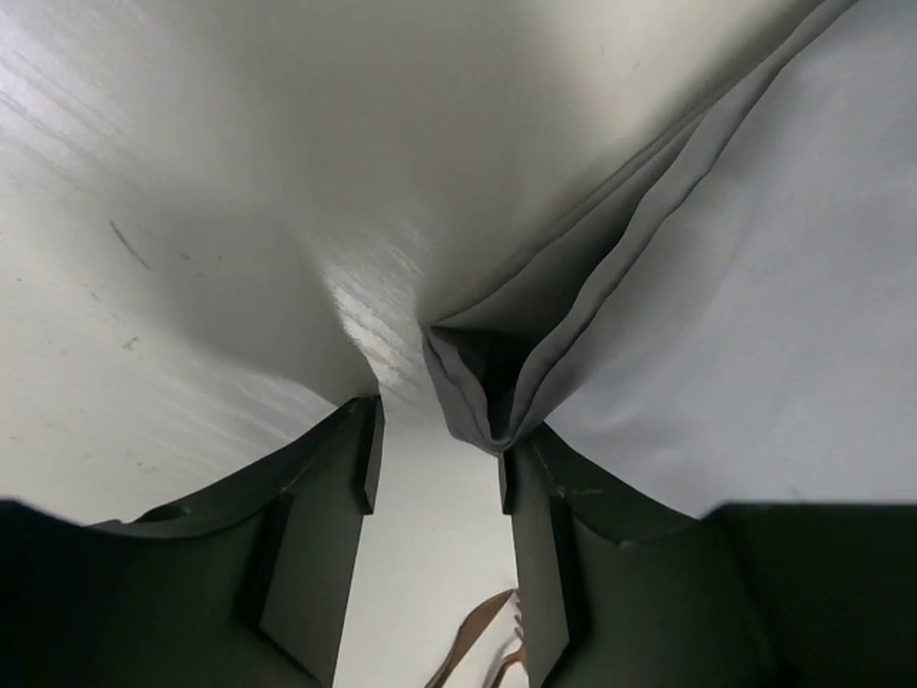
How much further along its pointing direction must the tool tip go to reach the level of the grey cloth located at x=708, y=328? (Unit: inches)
1.0

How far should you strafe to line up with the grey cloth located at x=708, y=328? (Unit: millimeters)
78 to the right

